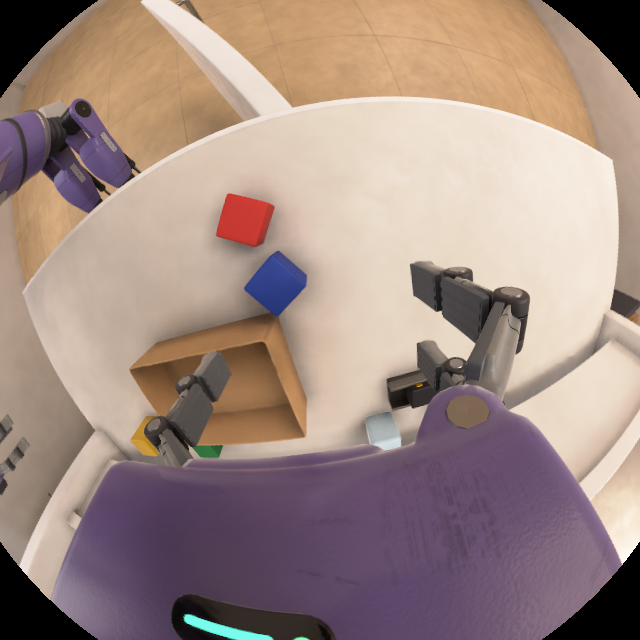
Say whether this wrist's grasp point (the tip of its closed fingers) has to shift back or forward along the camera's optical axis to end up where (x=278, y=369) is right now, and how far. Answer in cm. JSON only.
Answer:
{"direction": "forward", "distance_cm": 10.2}

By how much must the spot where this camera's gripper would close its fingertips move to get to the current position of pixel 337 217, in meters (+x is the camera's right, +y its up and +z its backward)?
(0.023, 0.137, -0.115)

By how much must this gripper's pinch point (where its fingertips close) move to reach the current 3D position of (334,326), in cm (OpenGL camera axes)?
(2.1, 0.6, -17.0)

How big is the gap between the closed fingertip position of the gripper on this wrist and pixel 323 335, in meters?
0.175

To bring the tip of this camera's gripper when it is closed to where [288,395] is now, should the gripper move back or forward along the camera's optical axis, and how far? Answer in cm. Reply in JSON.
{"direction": "forward", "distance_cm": 11.6}

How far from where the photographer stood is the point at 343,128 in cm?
21.6

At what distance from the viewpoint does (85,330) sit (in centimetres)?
30.5

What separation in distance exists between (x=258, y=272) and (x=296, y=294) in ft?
0.152

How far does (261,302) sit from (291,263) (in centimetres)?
5.9

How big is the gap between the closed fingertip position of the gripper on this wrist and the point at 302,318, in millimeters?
167

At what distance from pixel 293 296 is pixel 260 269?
45 millimetres

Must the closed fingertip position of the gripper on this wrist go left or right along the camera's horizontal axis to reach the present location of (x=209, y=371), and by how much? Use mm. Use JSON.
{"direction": "left", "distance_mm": 64}

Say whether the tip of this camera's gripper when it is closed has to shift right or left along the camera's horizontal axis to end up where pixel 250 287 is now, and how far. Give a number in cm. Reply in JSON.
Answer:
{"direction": "left", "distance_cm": 7.2}

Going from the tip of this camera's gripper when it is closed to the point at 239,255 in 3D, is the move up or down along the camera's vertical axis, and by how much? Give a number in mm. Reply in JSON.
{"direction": "up", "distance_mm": 95}

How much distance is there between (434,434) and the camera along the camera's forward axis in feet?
0.097

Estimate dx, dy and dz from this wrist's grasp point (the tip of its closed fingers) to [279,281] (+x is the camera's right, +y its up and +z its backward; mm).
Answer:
(-40, 55, -93)

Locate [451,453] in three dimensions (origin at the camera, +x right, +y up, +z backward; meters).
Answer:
(0.017, -0.018, -0.024)

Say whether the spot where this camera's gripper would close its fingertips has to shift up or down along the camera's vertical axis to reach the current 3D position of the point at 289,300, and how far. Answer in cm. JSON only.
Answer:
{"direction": "up", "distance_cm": 3.5}

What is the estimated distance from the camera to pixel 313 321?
31.3cm

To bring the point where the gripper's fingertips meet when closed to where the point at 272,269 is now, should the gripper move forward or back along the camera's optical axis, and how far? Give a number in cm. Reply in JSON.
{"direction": "forward", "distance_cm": 8.8}
